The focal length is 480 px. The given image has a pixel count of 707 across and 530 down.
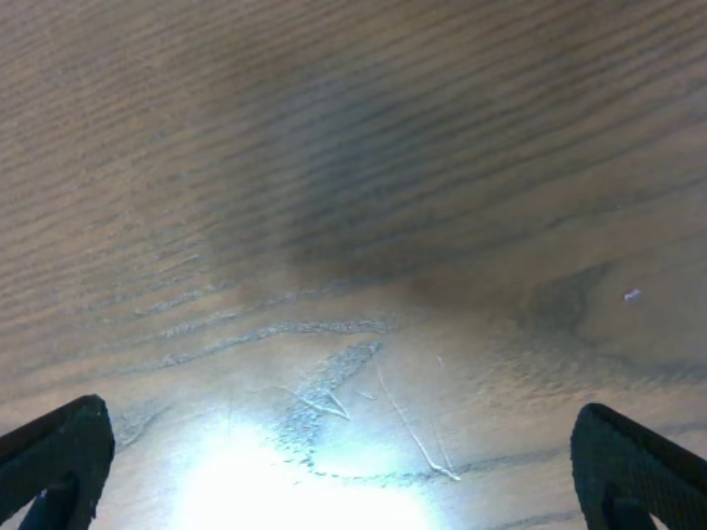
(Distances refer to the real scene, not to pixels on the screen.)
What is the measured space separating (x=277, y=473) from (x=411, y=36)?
0.512 feet

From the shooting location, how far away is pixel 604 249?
0.155 m

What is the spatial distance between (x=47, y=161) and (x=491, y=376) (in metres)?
0.177

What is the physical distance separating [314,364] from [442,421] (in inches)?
1.82

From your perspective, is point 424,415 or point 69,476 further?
point 424,415

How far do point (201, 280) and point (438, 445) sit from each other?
98mm

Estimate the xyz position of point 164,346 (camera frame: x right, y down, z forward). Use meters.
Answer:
(-0.067, 0.029, 0.167)

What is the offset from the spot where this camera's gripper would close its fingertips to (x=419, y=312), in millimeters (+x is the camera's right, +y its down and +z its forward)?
(25, -19, 65)

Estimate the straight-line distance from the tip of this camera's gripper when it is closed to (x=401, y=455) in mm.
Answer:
73

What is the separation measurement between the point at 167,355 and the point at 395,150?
0.107 m

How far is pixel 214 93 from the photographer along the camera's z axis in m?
0.168

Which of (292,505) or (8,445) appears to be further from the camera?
(292,505)

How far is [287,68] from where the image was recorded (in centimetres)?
16.6

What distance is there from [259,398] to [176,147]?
0.094m

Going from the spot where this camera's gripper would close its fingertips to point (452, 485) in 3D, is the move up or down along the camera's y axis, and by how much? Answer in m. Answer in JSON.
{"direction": "down", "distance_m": 0.038}

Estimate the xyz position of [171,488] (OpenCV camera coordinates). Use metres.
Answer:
(-0.064, 0.079, 0.166)

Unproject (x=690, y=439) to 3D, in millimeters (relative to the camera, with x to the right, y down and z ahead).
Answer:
(105, 55, 152)

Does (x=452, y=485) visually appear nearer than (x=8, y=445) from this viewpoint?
No

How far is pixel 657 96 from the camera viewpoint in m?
0.155

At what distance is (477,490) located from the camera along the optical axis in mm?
157

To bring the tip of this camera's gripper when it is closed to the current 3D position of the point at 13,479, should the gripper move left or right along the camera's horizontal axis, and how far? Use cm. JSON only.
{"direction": "left", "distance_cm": 4.6}

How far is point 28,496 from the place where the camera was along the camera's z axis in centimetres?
7.0

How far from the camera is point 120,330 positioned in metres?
0.169

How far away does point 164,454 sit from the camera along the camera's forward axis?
166mm

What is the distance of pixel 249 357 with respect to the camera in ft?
0.540
